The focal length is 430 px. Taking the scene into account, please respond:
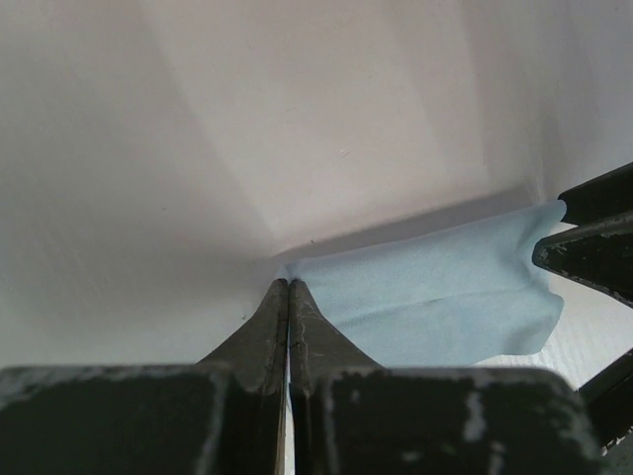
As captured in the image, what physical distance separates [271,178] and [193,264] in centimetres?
4.1

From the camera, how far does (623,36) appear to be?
0.203 metres

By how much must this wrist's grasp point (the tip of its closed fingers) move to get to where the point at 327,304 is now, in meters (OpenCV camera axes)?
(0.014, 0.007, 0.014)

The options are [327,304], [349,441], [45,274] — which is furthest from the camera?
[327,304]

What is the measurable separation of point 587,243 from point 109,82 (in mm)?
175

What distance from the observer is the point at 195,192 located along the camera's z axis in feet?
0.469

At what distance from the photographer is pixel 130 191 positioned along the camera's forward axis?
0.135 m

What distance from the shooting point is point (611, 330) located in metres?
0.225

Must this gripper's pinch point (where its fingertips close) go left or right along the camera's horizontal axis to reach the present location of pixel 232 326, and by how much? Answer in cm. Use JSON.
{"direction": "left", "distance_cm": 2.1}

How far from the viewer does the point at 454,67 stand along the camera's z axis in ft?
0.569

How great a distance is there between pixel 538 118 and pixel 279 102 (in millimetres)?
118

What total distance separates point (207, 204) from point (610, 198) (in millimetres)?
164

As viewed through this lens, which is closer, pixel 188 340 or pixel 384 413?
pixel 384 413

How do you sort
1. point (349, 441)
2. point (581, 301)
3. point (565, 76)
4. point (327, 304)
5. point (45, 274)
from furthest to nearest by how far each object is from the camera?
point (581, 301), point (565, 76), point (327, 304), point (45, 274), point (349, 441)

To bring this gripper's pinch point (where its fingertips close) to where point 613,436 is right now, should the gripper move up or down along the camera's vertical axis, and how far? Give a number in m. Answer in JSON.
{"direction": "down", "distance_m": 0.088}

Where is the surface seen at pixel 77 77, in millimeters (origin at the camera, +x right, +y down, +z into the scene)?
(-73, -49, 126)

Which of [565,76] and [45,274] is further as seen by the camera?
[565,76]

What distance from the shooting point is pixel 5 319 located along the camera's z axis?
4.97 inches

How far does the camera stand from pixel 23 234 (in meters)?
0.126

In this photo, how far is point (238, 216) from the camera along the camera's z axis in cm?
14.9

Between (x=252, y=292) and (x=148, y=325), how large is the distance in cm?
3.7

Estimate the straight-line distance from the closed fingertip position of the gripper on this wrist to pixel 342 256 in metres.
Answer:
0.027

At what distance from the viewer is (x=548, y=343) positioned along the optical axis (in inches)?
8.24

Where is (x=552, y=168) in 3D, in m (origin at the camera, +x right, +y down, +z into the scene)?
(0.106, -0.031, 0.198)

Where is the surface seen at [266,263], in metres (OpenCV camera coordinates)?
(-0.018, 0.010, 0.155)

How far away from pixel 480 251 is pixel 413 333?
0.144 feet
